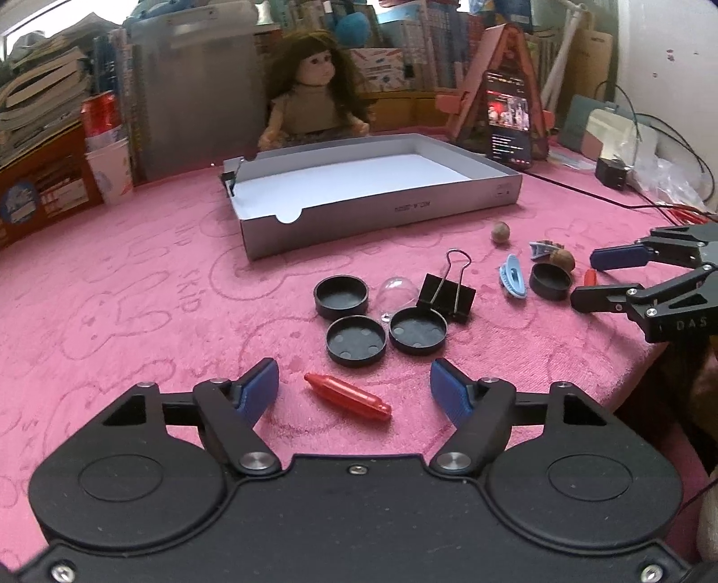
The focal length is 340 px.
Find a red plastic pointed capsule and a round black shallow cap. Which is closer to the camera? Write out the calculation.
Red plastic pointed capsule: at (335, 389), depth ≈ 14.9 cm
Round black shallow cap: at (355, 339), depth ≈ 18.4 cm
Compare the depths: 14.9 < 18.4
Closer to the camera: red plastic pointed capsule
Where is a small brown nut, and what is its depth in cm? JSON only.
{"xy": [562, 258], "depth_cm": 22.9}
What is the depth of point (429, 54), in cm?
59.9
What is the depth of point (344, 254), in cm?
25.9
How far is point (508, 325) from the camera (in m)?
0.19
